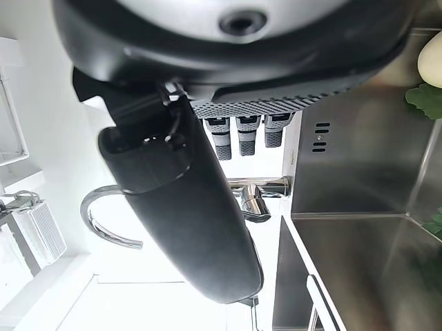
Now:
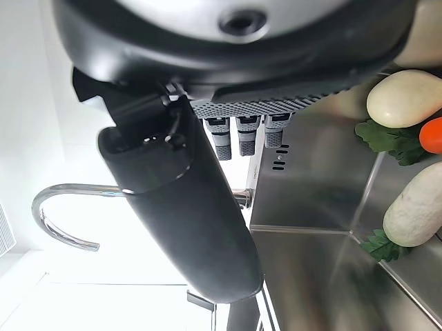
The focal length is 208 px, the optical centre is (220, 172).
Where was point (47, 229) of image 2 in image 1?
[96, 230]
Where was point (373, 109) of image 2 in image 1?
[427, 71]
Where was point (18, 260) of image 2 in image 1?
[70, 263]
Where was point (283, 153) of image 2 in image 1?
[323, 133]
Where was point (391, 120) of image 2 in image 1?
out of view
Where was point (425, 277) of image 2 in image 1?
out of view
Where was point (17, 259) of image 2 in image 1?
[69, 263]
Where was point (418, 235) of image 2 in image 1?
out of view
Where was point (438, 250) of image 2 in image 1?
out of view
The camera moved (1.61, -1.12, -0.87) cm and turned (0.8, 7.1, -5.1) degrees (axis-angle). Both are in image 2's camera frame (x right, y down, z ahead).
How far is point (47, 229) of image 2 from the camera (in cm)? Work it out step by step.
Match in image 1: (96, 230)
Lens distortion: small
With the camera's turn undone = (96, 230) rotated by (-0.8, -7.1, 5.1) degrees = (52, 225)
Parallax in x = 52 - 47 = 5 px, too small to triangulate
Estimated depth ≈ 39.8 cm
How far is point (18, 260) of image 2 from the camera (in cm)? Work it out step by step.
Match in image 1: (70, 263)
Lens distortion: small
With the camera's turn undone = (70, 263) rotated by (-0.8, -7.1, 5.1) degrees = (17, 260)
Parallax in x = 17 - 18 = -1 px, too small to triangulate
Estimated depth ≈ 178.9 cm
